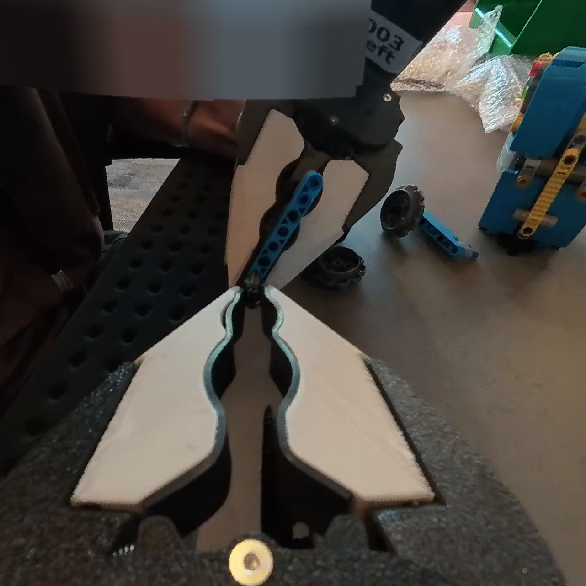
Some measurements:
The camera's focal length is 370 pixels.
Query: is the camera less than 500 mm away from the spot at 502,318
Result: Yes.
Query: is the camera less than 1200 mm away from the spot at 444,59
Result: Yes.
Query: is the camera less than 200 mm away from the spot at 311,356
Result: Yes.
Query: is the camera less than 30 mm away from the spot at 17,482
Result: No.
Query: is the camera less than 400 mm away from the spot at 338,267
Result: Yes.
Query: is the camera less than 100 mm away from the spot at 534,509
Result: No.
